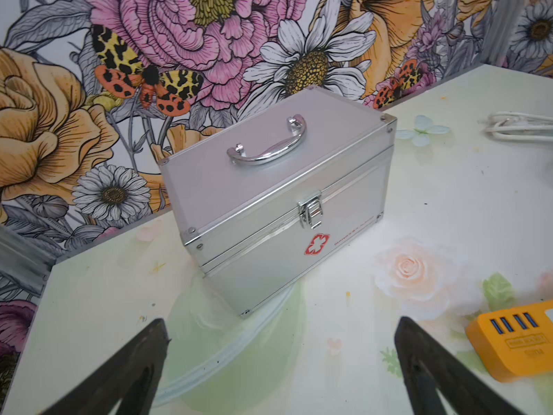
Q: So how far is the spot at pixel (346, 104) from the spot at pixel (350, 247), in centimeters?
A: I get 18.6 cm.
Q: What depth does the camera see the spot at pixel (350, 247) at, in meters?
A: About 0.341 m from the camera.
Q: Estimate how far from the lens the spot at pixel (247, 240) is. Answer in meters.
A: Looks like 0.228 m.
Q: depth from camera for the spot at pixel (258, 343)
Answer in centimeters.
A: The depth is 28.9 cm.
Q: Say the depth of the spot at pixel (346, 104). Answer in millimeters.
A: It's roughly 291 mm from the lens.
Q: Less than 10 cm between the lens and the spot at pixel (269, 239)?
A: nope
